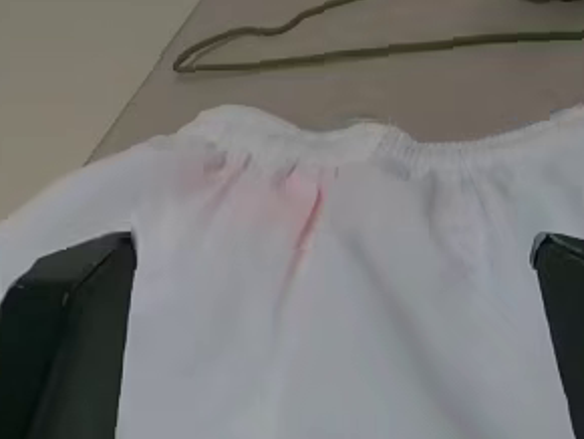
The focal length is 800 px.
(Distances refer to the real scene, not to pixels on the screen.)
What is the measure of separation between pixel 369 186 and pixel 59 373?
294 mm

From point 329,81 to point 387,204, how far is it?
140 mm

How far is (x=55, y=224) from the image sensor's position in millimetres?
406

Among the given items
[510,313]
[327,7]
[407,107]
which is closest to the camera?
[510,313]

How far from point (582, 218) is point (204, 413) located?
0.531 feet

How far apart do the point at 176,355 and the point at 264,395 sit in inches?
1.91

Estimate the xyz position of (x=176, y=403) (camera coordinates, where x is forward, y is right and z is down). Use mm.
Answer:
(297, -44, 69)

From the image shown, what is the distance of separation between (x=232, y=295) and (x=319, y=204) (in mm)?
59

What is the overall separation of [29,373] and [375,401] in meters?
0.22

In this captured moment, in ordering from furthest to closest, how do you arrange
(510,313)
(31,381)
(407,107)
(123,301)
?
(407,107), (510,313), (123,301), (31,381)

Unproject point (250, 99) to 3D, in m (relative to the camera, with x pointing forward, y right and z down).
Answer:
(0.473, -0.025, -0.071)

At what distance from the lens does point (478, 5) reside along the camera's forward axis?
1.548 ft

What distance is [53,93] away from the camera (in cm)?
55.7

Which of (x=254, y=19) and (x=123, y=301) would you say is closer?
(x=123, y=301)

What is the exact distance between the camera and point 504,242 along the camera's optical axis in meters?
0.31

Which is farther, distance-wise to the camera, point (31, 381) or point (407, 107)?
point (407, 107)

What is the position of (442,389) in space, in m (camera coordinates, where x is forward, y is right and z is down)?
(0.272, 0.051, 0.058)

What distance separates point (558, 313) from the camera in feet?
0.33

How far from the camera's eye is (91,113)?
519mm

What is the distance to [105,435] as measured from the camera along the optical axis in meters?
0.08

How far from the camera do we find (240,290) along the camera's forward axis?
33.0 centimetres

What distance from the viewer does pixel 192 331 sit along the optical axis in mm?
323

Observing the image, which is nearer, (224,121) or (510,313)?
(510,313)
